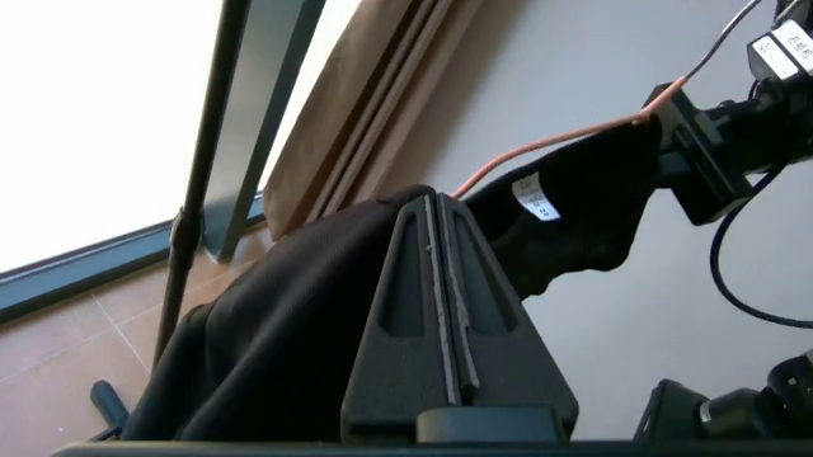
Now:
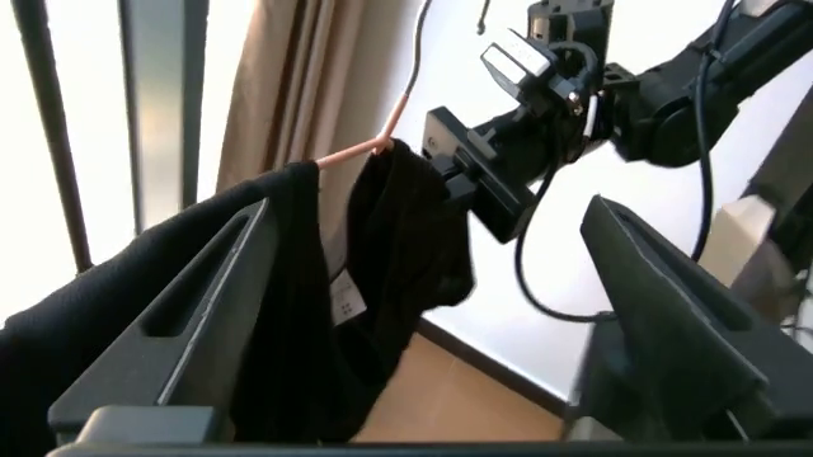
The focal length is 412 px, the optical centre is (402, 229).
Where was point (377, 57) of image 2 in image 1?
[474, 63]
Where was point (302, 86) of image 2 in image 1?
[396, 74]
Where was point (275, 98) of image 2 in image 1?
[366, 79]
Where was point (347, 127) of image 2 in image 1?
[423, 124]
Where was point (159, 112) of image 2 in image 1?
[255, 66]
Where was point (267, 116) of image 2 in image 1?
[354, 94]
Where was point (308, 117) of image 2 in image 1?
[392, 105]
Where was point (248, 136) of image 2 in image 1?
[330, 109]
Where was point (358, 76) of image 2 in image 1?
[449, 77]
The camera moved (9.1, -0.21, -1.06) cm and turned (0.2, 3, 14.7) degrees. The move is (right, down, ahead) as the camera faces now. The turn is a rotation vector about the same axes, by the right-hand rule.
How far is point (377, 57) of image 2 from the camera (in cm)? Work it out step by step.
Match in image 1: (474, 63)
Lens distortion: small
Without the rotation = (474, 63) rotated by (-0.2, -3, -14.7) degrees = (408, 55)
Shift in x = 408 - 377 = 31 px
Pixels from centre = 408 - 402 = 6 px
Depth = (focal length * move right - pixels from centre * move ahead) / shift = (412 * 9.1 - 6 * (-1.06)) / 31 = (3749.2 - (-6.36)) / 31 = 3755.56 / 31 = 121.1 cm
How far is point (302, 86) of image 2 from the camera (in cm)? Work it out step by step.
Match in image 1: (396, 74)
Lens distortion: small
Without the rotation = (396, 74) rotated by (-0.2, -3, -14.7) degrees = (336, 84)
Shift in x = 336 - 302 = 34 px
Pixels from centre = 336 - 402 = -66 px
Depth = (focal length * move right - pixels from centre * move ahead) / shift = (412 * 9.1 - (-66) * (-1.06)) / 34 = (3749.2 - 69.96) / 34 = 3679.24 / 34 = 108.2 cm
